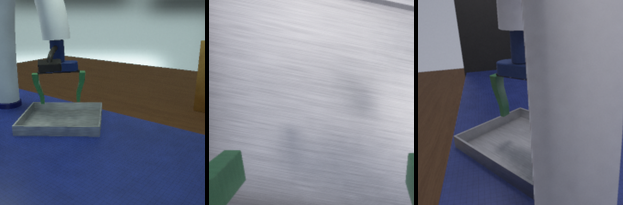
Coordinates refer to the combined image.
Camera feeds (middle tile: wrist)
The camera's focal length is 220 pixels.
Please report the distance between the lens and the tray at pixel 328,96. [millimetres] 184 millimetres
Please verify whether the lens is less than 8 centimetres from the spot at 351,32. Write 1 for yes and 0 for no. 0
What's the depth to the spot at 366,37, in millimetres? 163 millimetres
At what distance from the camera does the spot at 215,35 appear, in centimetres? 19.0 centimetres
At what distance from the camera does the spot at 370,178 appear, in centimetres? 19.9 centimetres
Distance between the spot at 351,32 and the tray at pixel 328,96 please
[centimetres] 5.4 centimetres
